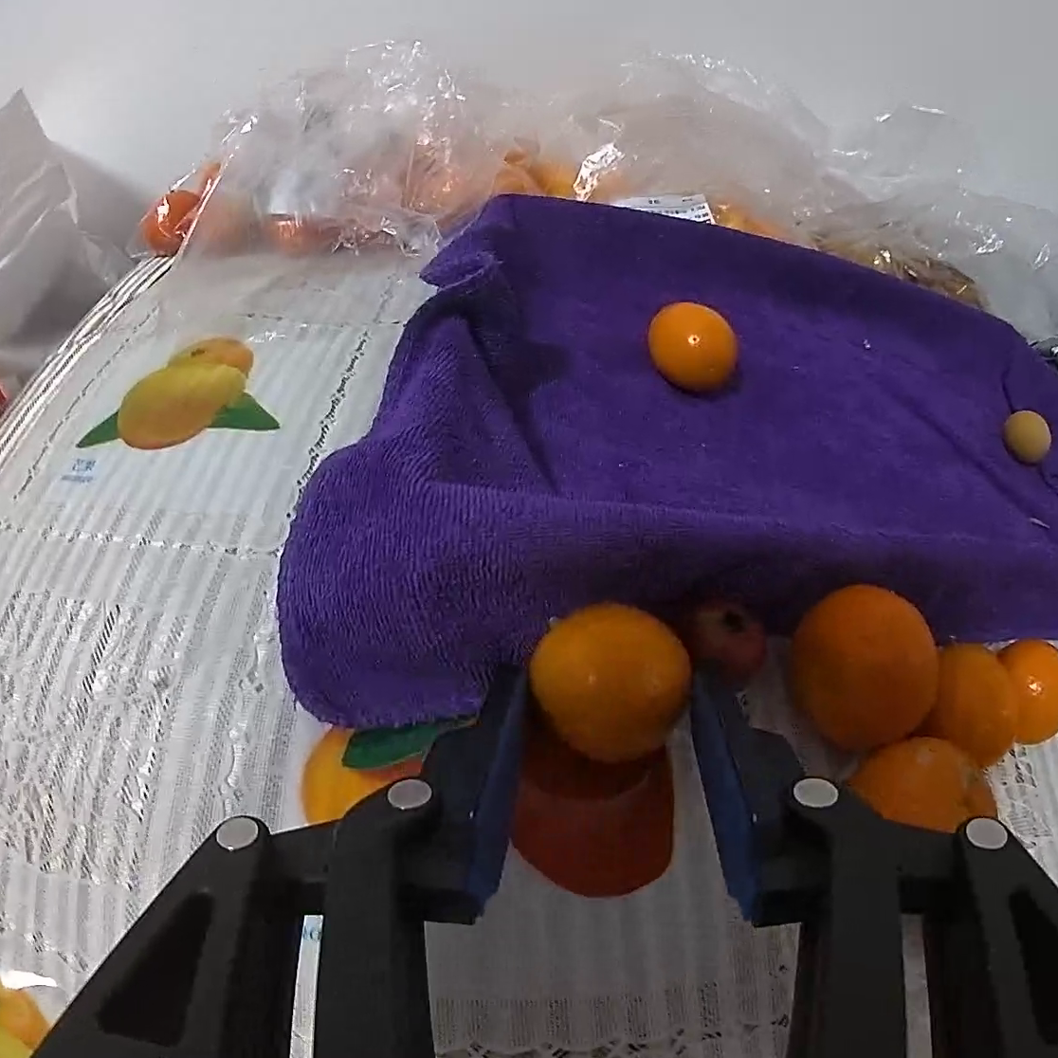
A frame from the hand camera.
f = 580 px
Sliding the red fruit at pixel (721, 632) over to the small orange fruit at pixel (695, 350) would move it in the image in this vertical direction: up.
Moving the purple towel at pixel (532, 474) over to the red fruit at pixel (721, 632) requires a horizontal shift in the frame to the right.
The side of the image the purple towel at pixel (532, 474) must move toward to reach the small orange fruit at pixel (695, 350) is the right.
